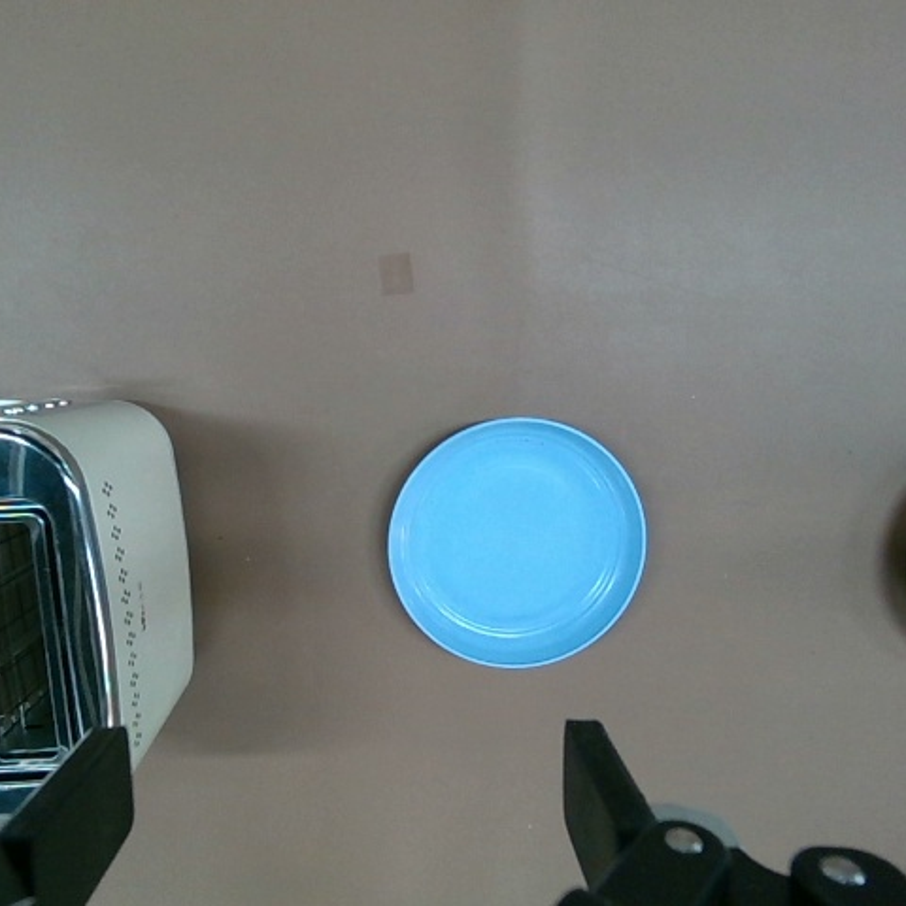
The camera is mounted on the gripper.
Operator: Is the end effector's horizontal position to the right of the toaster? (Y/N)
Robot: Y
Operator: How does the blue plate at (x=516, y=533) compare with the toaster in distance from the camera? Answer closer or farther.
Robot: farther
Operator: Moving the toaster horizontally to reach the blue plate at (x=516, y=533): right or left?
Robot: right
